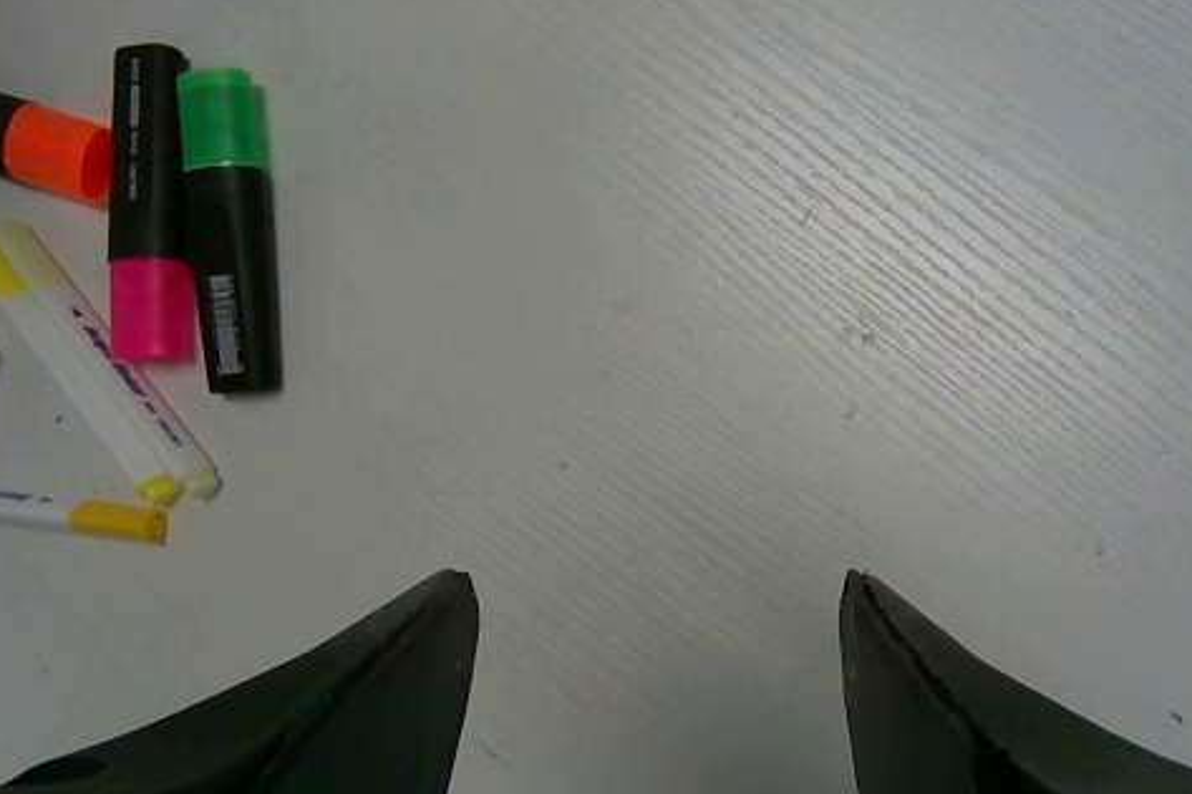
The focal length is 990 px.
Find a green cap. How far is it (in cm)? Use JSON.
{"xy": [220, 99], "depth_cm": 31.8}
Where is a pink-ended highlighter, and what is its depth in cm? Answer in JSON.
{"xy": [152, 281], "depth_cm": 32.5}
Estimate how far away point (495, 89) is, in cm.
31.5
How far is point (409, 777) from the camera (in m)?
0.12
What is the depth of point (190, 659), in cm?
34.4
